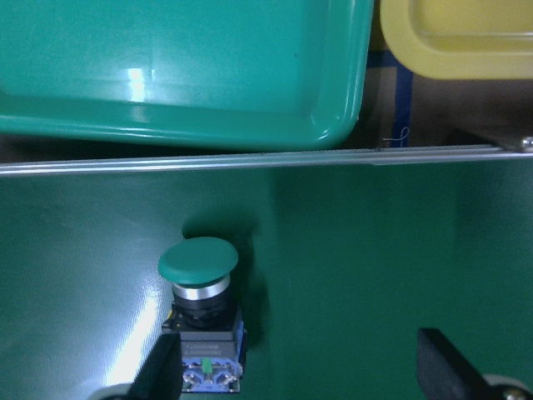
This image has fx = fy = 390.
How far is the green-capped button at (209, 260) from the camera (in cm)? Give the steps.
True size ≈ 3.7 cm
Edges: (159, 260), (237, 260)
Size in the image = 237 - 159 = 78 px
Distance from the camera = focal length × true size / size in the image = 390 × 3.7 / 78 = 18.5 cm
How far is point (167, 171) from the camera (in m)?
0.191
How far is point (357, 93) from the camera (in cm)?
21.2
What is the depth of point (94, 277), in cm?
21.2
